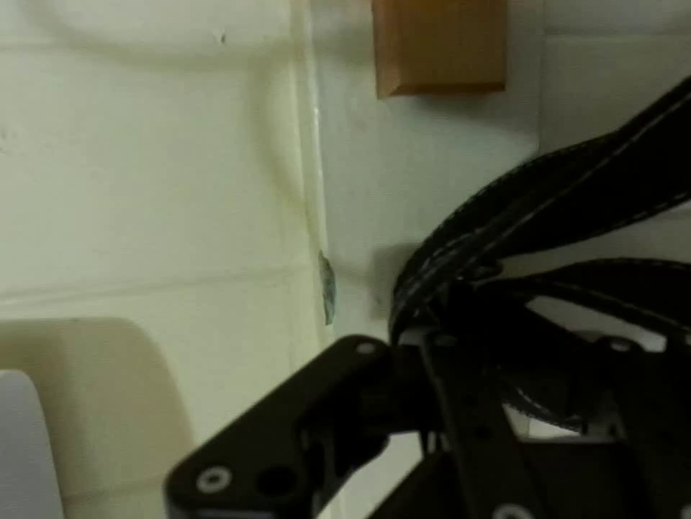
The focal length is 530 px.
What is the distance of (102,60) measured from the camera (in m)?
0.179

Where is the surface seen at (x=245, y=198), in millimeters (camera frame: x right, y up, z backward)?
(-37, 23, -200)

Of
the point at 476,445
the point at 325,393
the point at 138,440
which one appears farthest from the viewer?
the point at 138,440

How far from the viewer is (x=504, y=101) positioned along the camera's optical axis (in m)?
0.194

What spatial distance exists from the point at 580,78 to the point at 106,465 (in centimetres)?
25.4

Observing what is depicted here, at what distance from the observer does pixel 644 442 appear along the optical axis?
8.3 cm

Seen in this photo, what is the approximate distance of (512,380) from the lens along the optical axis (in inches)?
5.32

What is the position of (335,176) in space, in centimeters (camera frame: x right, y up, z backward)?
(-0.3, 2.9, -18.5)

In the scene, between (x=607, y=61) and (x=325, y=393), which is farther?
(x=607, y=61)

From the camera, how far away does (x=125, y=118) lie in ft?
0.604

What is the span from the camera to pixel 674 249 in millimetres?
262

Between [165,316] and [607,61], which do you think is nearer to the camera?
[165,316]

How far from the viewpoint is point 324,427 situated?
99 millimetres

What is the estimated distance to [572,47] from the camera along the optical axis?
0.732 feet

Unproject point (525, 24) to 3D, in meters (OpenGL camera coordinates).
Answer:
(0.065, 0.086, -0.189)

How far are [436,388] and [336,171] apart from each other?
9.9 cm

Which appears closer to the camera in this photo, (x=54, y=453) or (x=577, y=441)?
(x=577, y=441)

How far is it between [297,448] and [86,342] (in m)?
0.138

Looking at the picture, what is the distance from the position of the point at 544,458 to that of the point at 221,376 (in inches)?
5.98

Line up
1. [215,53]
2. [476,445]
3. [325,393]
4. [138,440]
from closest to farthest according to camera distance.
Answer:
[476,445]
[325,393]
[215,53]
[138,440]

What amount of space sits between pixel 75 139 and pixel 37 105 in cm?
1.4

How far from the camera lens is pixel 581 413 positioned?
92mm
